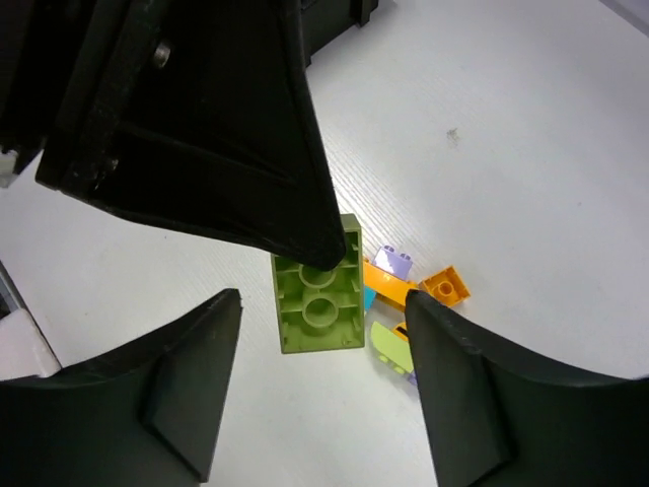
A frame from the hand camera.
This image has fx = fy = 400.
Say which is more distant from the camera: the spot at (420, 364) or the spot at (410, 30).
The spot at (410, 30).
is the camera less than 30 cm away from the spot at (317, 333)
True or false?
True.
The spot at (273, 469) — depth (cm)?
33.1 cm.
